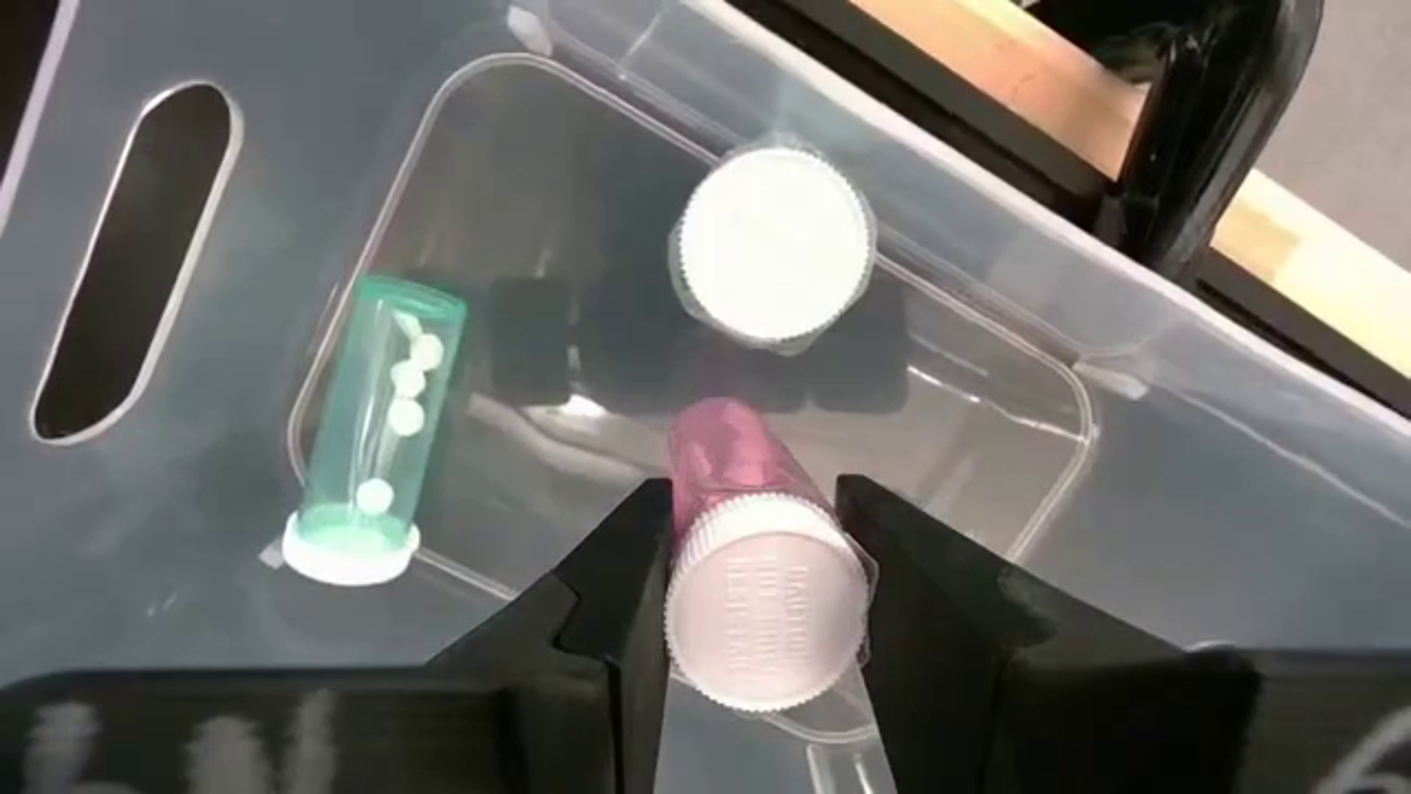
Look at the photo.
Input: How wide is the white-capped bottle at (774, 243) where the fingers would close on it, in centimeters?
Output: 2.6 centimeters
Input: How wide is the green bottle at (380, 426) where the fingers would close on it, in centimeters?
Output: 2.6 centimeters
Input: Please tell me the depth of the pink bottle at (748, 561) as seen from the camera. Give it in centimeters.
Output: 8.1 centimeters
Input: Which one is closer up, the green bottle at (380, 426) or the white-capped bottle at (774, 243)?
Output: the white-capped bottle
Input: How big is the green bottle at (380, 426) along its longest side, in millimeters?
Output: 67 millimeters
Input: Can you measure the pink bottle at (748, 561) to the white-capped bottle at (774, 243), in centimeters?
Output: 4.1 centimeters
